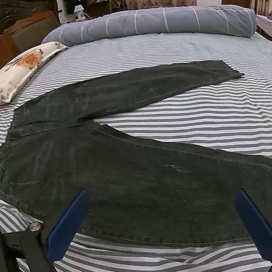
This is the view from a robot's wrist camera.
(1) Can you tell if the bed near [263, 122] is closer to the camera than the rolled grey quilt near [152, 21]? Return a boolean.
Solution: True
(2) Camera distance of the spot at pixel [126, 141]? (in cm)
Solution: 38.9 cm.
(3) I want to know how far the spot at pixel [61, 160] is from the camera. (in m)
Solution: 0.385 m.
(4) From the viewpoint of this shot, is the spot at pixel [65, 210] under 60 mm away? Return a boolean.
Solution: False
